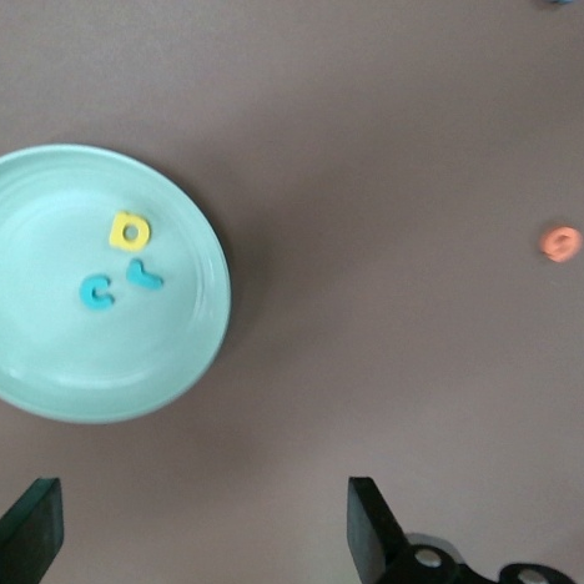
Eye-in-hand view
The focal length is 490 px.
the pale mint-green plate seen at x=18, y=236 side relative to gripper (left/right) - left
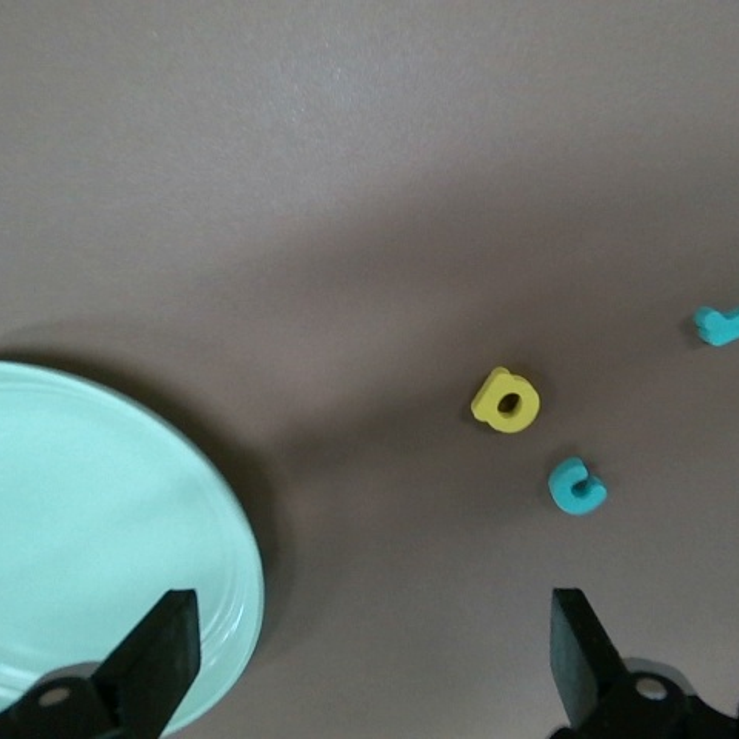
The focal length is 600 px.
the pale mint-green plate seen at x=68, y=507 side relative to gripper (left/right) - left
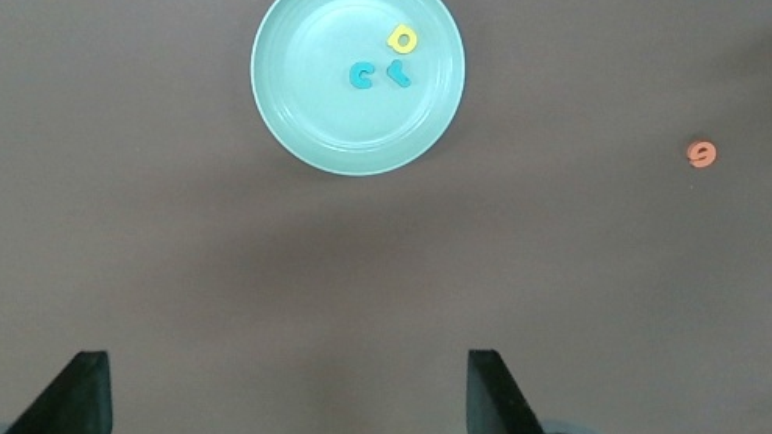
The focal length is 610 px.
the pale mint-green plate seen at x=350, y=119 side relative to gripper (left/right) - right
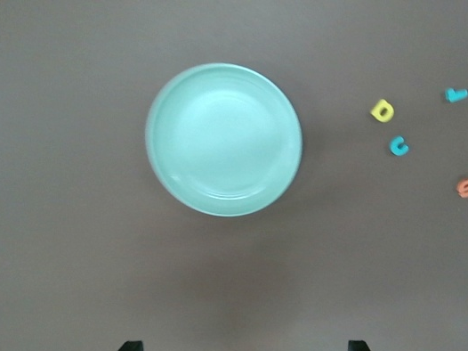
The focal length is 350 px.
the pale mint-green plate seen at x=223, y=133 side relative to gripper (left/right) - left
